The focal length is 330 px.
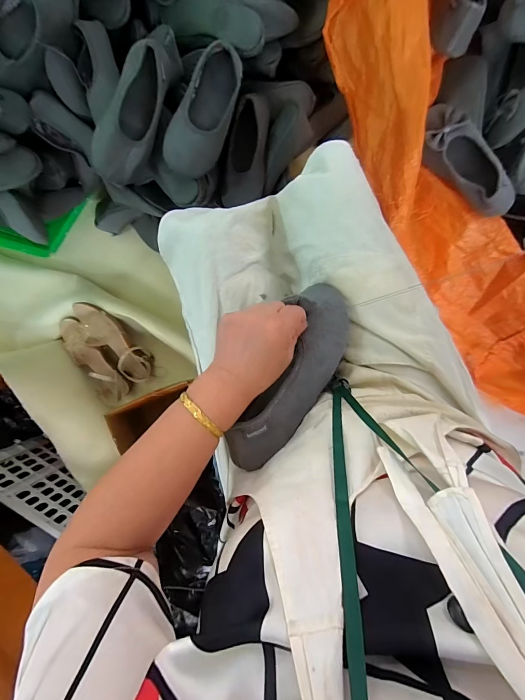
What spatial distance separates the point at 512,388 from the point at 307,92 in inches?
32.02

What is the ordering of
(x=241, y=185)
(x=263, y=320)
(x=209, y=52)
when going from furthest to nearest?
(x=241, y=185) > (x=209, y=52) > (x=263, y=320)

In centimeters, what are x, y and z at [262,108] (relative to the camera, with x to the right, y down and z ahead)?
(0.1, -50.6, 69.0)

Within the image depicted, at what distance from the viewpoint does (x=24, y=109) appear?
0.632 meters

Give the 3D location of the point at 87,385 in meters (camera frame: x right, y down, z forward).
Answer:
(-0.463, 0.094, 0.875)

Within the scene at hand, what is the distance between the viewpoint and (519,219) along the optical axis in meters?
0.710

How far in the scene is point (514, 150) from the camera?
0.660 m

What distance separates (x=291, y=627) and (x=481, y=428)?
296 millimetres

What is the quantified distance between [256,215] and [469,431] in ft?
1.241

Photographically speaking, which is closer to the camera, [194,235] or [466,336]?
[194,235]

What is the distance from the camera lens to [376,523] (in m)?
0.222

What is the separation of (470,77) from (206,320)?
0.735m

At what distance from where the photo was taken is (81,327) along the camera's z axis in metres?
0.840

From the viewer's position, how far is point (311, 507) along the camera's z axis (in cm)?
23.6

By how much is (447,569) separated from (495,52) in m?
0.946

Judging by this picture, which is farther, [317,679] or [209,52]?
[209,52]

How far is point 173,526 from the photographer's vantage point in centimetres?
61.9

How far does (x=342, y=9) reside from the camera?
54.3cm

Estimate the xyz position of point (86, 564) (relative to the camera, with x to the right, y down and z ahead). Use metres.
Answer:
(-0.138, 0.169, 0.260)

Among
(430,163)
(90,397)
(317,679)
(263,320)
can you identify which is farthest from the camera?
(90,397)

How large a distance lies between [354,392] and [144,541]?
0.264 meters

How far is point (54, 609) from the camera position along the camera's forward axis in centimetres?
23.2

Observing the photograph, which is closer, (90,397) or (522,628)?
(522,628)
